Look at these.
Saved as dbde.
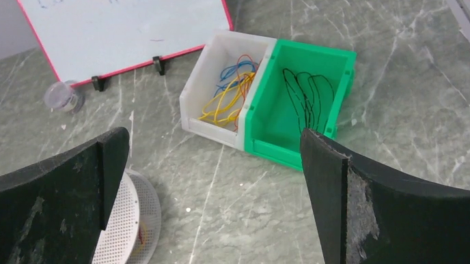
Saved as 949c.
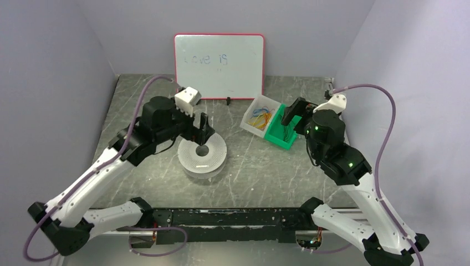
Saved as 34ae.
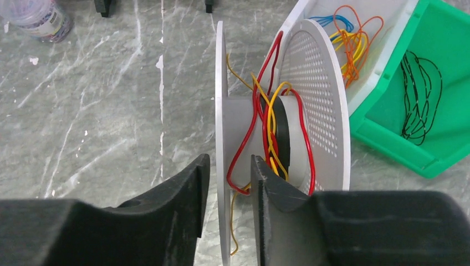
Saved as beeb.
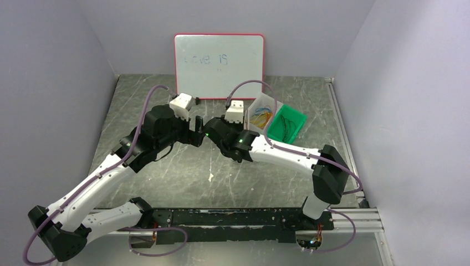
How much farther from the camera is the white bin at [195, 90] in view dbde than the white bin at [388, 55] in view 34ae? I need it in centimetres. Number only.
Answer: 24.3
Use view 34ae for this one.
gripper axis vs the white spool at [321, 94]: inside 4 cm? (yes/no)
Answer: No
